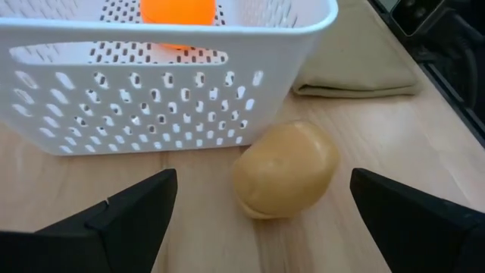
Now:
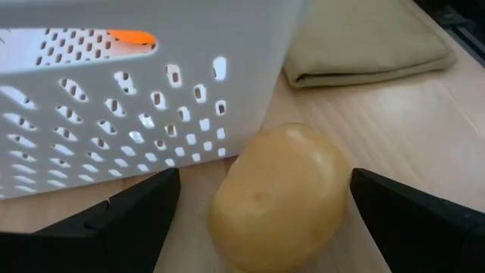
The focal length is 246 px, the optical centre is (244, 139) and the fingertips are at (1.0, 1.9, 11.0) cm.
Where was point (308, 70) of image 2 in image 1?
[309, 82]
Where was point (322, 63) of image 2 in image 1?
[320, 78]
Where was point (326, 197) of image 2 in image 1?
[321, 171]
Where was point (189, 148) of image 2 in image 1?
[217, 133]
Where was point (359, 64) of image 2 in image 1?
[348, 82]
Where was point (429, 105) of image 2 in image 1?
[398, 120]
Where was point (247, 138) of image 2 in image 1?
[259, 130]
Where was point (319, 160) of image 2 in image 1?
[318, 147]
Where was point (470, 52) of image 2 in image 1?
[435, 84]
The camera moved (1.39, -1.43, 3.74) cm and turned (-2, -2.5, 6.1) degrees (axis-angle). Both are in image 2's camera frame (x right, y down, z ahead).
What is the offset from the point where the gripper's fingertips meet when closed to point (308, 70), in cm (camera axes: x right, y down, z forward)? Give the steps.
In image 1: (309, 82)
Lens distortion: small
With the camera's turn undone = (309, 82) rotated by (2, 2.5, -6.1) degrees = (314, 65)
Parallax in x = 314 - 308 = 6 px, too small to triangulate
Depth by eye ≈ 14.1 cm
Right of the camera = (x - centre x) × depth / focal length = (308 - 244) × 14.1 / 246 = 3.7 cm
Down from the camera = (y - centre y) × depth / focal length = (70 - 139) × 14.1 / 246 = -4.0 cm
From the fingertips = (right, down, depth) - fingertips = (3.7, -4.0, 14.1) - (1.0, 1.9, 11.0) = (2.7, -5.9, 3.1) cm
If I closed now, would that point be between the fingertips? no
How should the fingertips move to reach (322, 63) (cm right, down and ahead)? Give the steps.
In image 1: (320, 78)
Lens distortion: small
With the camera's turn undone = (320, 78) rotated by (2, 2.5, -6.1) degrees = (325, 59)
Parallax in y = 59 - 63 = -4 px, too small to triangulate
Depth by eye ≈ 14.6 cm
Right of the camera = (x - centre x) × depth / focal length = (322 - 244) × 14.6 / 246 = 4.6 cm
Down from the camera = (y - centre y) × depth / focal length = (63 - 139) × 14.6 / 246 = -4.5 cm
From the fingertips = (right, down, depth) - fingertips = (4.6, -4.5, 14.6) - (1.0, 1.9, 11.0) = (3.6, -6.4, 3.6) cm
If I closed now, would that point be between the fingertips? no
